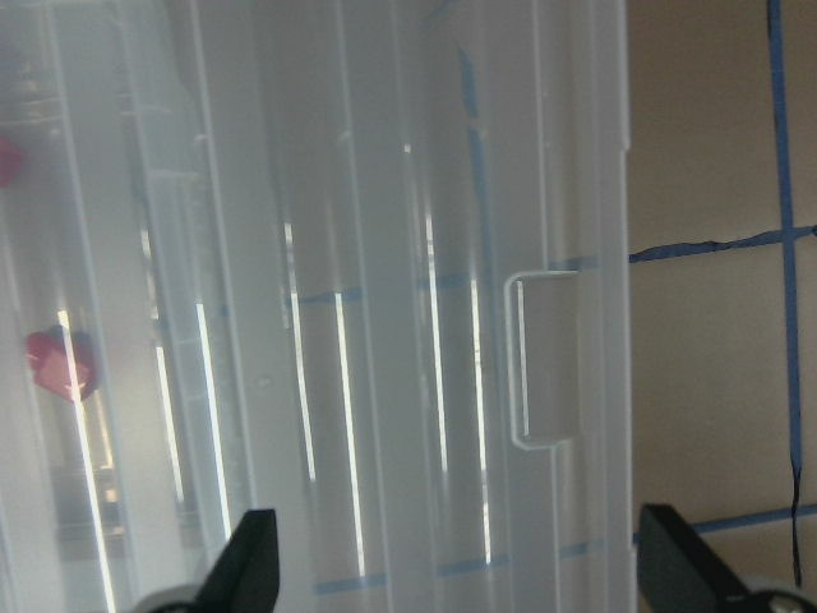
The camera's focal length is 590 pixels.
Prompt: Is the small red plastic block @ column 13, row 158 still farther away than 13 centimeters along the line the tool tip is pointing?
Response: Yes.

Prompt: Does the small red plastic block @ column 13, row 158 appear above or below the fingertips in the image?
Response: Above.

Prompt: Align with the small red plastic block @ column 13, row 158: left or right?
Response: Left.

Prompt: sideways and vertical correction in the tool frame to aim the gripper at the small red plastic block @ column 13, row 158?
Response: 29.8 centimeters to the left, then 13.9 centimeters up.

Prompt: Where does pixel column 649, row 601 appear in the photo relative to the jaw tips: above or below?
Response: Below.

